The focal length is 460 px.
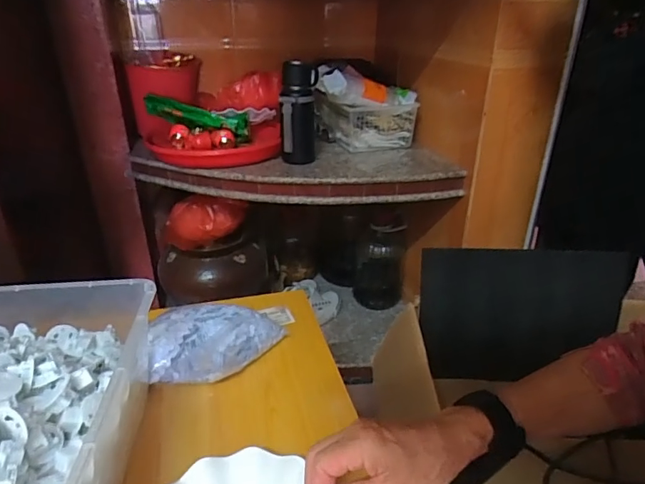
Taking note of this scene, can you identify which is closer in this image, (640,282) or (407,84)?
(640,282)

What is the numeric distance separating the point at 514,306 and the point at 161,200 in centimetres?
103.6

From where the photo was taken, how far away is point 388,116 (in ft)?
3.798

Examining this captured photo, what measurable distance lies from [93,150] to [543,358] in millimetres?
1134

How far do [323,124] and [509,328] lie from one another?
0.757m

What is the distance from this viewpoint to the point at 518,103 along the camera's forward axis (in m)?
0.951

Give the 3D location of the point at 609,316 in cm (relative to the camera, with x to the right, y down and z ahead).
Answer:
(50.1, 13.0, 80.1)

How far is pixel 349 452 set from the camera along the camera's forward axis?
0.353 m

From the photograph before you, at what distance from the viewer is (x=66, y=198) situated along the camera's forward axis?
1240 millimetres

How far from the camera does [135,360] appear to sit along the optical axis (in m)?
0.543

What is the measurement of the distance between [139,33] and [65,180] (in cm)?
45.4

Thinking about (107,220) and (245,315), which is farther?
(107,220)

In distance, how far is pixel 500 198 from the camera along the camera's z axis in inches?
41.55

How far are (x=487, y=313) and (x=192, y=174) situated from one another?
716mm

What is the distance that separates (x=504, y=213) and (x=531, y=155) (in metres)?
0.142

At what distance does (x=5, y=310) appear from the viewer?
52.3 centimetres

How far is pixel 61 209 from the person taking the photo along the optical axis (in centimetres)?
125.1

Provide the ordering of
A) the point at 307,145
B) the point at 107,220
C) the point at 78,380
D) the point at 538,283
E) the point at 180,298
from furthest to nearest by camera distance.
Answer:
1. the point at 107,220
2. the point at 180,298
3. the point at 307,145
4. the point at 538,283
5. the point at 78,380

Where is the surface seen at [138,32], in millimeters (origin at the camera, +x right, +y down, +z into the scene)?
(-510, -579, 1268)

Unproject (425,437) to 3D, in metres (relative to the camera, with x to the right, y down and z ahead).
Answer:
(0.080, 0.152, 0.355)

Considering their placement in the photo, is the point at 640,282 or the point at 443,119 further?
the point at 443,119

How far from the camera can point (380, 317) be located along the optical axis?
4.733 feet

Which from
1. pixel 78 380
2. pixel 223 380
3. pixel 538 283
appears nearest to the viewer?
pixel 78 380
